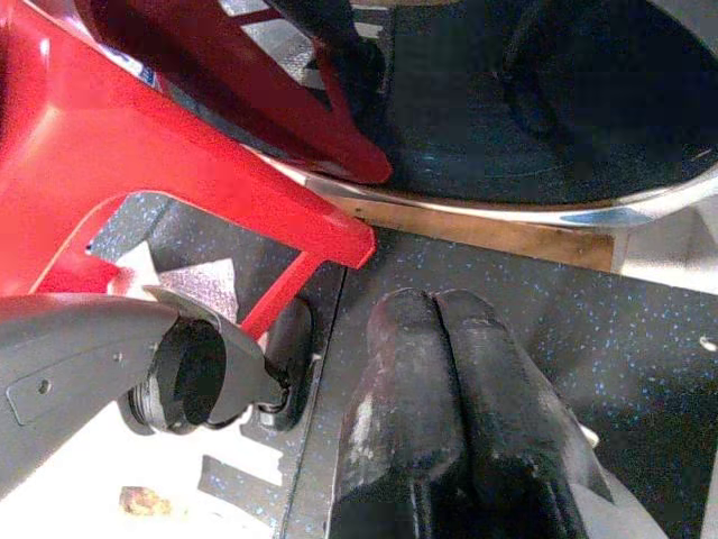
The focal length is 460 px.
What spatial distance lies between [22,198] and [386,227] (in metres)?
0.48

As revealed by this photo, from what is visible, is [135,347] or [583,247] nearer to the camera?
[135,347]

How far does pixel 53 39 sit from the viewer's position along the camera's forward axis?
0.23 m

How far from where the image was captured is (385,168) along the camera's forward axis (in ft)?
2.13

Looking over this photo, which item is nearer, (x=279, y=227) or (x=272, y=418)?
(x=279, y=227)

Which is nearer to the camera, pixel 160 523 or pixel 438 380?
pixel 438 380

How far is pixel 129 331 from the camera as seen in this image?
0.26 meters

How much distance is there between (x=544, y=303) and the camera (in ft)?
2.04

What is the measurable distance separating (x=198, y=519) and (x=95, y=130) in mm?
638

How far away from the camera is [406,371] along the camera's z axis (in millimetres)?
64

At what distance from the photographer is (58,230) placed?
28.1cm

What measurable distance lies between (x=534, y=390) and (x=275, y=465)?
67.4 centimetres

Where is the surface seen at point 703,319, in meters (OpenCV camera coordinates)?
(0.433, 0.069, 0.563)

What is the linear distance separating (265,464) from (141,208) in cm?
48.1

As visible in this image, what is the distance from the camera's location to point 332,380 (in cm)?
65.4

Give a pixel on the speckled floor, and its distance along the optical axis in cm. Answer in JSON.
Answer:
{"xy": [629, 370], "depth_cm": 58.2}

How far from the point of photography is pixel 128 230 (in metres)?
0.78

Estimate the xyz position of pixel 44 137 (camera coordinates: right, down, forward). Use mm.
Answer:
(-177, -71, 245)
